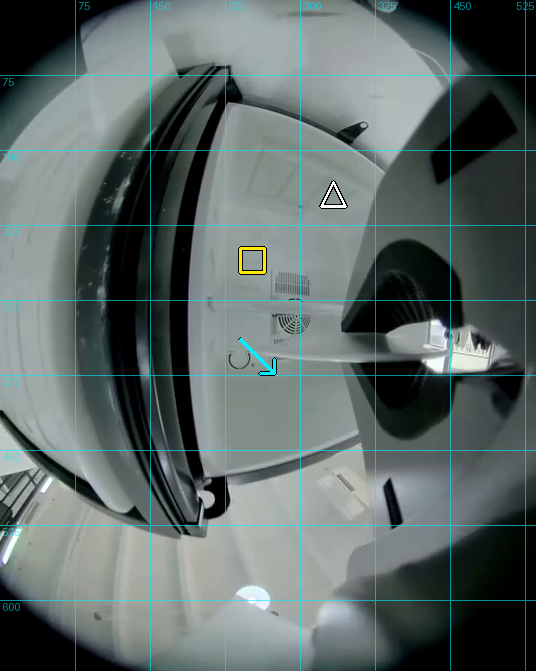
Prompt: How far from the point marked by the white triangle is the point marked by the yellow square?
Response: Estimated: 250 mm.

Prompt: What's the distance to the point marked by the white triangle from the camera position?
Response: Roughly 276 mm.

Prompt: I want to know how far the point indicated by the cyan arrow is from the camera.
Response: Roughly 337 mm from the viewpoint.

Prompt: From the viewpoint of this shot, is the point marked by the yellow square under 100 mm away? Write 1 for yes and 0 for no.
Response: 0

